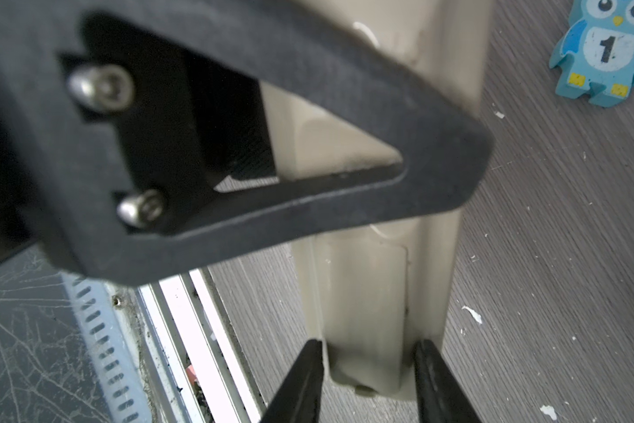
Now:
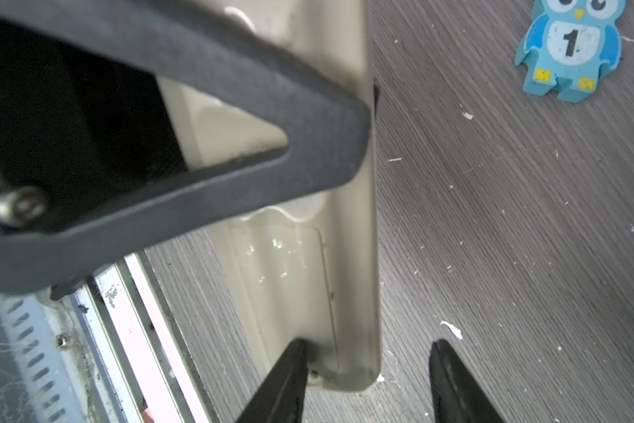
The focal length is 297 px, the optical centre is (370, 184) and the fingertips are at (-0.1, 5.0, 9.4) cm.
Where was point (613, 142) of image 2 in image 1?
out of view
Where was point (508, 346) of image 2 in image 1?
[525, 332]
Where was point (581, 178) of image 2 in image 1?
[607, 180]
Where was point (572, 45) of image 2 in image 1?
[608, 51]
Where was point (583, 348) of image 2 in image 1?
[597, 339]
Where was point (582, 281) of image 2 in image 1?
[600, 278]
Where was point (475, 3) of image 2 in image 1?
[513, 4]
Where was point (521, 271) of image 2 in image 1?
[542, 264]
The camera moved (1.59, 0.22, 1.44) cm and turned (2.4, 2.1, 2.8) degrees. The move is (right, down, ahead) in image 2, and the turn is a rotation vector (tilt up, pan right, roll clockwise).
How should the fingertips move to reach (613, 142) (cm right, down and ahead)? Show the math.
Same point in image 1: out of view, so can't triangulate
Depth by eye ~ 19.1 cm
Right of the camera = (x - centre x) * depth / focal length = (613 - 370) * 19.1 / 297 = 15.6 cm
Down from the camera = (y - centre y) * depth / focal length = (142 - 184) * 19.1 / 297 = -2.7 cm
Offset = (right, down, depth) - fingertips = (15.6, -2.7, 19.1) - (-0.1, 5.0, 9.4) = (15.7, -7.7, 9.7) cm
If I closed now, would that point be between the fingertips? no
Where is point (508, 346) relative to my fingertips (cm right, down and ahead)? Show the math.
Same point in image 1: (525, 332)
Lens distortion: small
With the camera's turn undone = (525, 332) rotated by (-2.4, -2.1, -2.8) degrees = (522, 337)
Disparity in x = 522 - 508 = 14 px
Pixels from centre = 522 - 370 = 152 px
Depth = (focal length * move right - pixels from centre * move ahead) / disparity = (297 * 1.59 - 152 * 1.44) / 14 = (472.23 - 218.88) / 14 = 253.35 / 14 = 18.1 cm
Right of the camera ~ 8.5 cm
Down from the camera ~ 9.2 cm
Offset = (right, down, depth) - fingertips = (8.5, 9.2, 18.1) - (-0.1, 5.0, 9.4) = (8.6, 4.2, 8.7) cm
If I closed now, would that point be between the fingertips? no
